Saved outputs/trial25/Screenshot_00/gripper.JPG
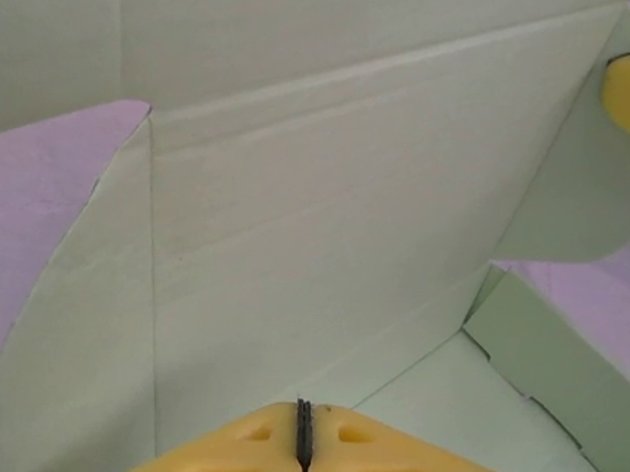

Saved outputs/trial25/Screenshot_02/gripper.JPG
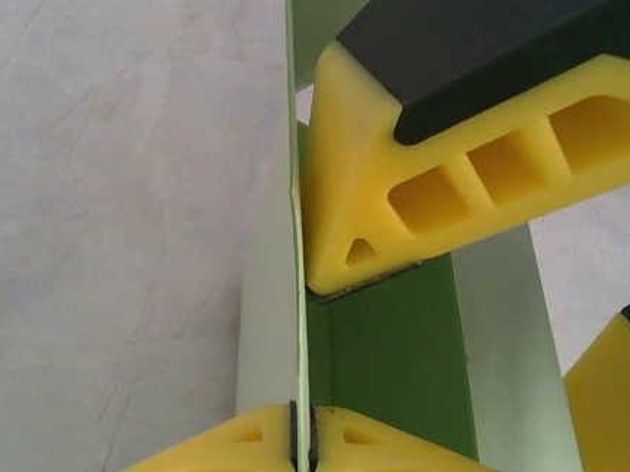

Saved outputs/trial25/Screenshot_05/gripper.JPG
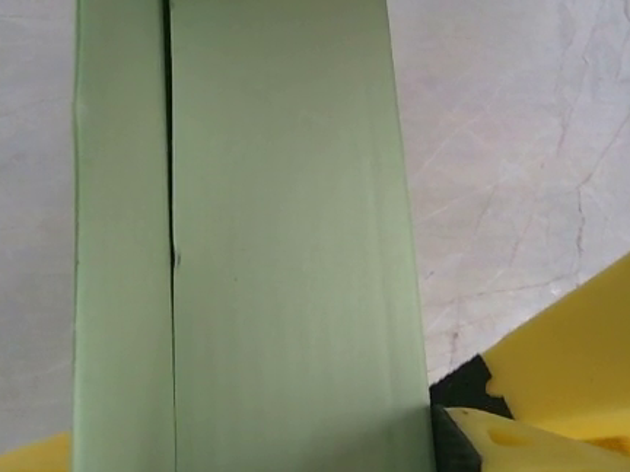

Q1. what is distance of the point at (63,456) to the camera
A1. 72mm

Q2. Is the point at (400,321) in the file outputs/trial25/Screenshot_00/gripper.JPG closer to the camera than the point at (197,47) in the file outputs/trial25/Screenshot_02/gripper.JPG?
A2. yes

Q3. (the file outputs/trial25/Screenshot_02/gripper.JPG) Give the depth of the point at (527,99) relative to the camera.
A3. 68mm

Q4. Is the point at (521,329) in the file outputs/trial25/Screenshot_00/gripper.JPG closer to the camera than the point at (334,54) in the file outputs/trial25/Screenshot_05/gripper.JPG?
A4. no

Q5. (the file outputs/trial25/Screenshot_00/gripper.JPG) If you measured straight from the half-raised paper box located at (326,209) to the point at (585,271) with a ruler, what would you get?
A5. 238mm

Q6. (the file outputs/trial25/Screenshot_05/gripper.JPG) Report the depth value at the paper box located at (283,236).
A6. 90mm

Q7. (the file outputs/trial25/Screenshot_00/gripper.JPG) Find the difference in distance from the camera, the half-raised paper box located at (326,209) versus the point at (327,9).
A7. 33mm

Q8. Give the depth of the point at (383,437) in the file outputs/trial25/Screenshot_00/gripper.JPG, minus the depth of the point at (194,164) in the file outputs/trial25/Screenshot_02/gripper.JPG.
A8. -181mm

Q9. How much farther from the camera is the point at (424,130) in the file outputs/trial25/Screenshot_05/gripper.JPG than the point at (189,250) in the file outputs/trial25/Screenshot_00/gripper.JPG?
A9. 133mm

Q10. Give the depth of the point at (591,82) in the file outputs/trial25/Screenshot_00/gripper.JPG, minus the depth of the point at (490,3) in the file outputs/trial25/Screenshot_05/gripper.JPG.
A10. -79mm

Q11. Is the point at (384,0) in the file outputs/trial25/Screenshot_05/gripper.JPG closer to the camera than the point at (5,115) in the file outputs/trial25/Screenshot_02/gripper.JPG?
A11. yes

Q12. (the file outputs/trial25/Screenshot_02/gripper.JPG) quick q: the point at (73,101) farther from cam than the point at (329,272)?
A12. yes

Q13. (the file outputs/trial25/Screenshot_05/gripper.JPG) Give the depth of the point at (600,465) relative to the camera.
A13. 72mm

